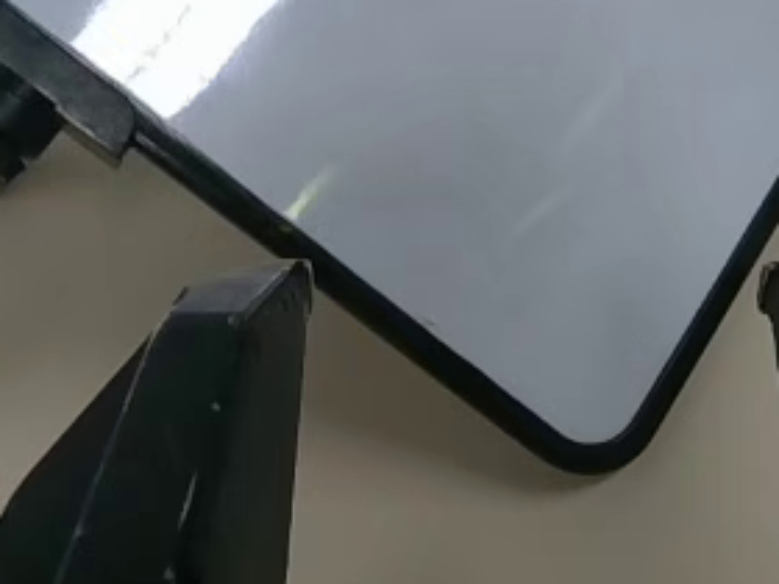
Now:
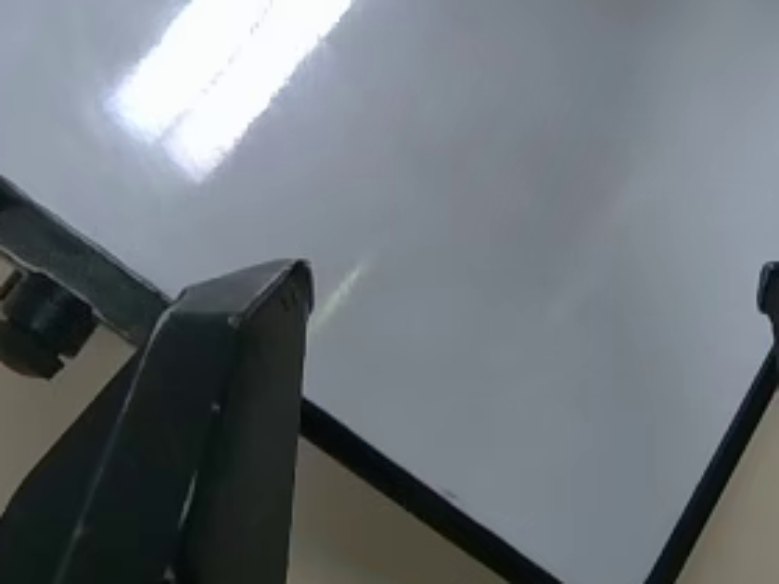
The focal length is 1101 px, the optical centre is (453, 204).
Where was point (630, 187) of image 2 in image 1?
[625, 24]
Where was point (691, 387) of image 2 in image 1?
[682, 231]
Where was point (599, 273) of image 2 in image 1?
[591, 109]
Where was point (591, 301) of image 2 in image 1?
[581, 137]
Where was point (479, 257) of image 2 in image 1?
[467, 84]
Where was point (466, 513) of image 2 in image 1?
[445, 345]
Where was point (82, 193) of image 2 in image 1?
out of view
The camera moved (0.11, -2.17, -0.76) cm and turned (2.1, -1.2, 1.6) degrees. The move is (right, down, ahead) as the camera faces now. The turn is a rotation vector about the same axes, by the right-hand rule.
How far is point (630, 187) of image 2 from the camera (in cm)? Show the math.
In image 1: (625, 24)
Lens distortion: small
With the camera's turn undone = (625, 24) rotated by (-2.1, 1.2, -1.6) degrees = (643, 60)
Shift in y = 60 - 187 = -127 px
Pixels from centre = 60 - 204 = -144 px
Depth = (focal length * move down - pixels from centre * move ahead) / shift = (1101 * (-2.17) - (-144) * (-0.76)) / (-127) = (-2389.17 - 109.44) / (-127) = -2498.61 / (-127) = 19.7 cm
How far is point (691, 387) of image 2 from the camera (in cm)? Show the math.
In image 1: (682, 231)
Lens distortion: small
With the camera's turn undone = (682, 231) rotated by (-2.1, 1.2, -1.6) degrees = (708, 265)
Shift in y = 265 - 387 = -122 px
Pixels from centre = 265 - 204 = 61 px
Depth = (focal length * move down - pixels from centre * move ahead) / shift = (1101 * (-2.17) - 61 * (-0.76)) / (-122) = (-2389.17 - (-46.36)) / (-122) = -2342.81 / (-122) = 19.2 cm
